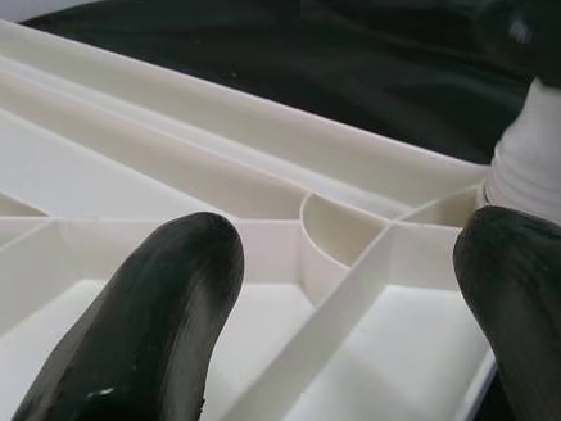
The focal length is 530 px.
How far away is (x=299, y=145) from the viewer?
23.2cm

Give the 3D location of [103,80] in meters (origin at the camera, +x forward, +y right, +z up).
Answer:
(0.304, -0.102, 0.076)

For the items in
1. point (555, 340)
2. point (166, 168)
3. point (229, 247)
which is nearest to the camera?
point (555, 340)

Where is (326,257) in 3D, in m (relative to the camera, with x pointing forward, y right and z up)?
(0.170, 0.015, -0.015)

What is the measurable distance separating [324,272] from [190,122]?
0.445 ft

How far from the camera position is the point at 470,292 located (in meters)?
0.10

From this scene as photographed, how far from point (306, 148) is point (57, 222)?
10.6 centimetres

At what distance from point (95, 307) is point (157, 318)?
0.01 meters

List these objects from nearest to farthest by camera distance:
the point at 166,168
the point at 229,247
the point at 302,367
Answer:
the point at 229,247 → the point at 302,367 → the point at 166,168

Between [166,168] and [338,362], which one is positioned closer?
[338,362]

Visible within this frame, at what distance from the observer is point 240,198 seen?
0.719 feet

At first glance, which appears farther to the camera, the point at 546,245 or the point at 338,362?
the point at 338,362

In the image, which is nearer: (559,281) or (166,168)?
(559,281)

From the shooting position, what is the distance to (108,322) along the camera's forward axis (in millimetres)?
64

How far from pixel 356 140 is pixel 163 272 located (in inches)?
5.81

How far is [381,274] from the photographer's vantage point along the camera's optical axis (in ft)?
0.55

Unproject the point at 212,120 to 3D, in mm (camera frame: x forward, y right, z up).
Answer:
(262, -34, 45)

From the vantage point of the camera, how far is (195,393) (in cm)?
7.7

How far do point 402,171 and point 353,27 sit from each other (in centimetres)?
27.9

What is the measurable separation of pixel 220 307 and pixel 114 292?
22mm

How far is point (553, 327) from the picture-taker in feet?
0.21

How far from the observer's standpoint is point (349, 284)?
0.15 meters

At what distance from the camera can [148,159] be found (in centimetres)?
24.8
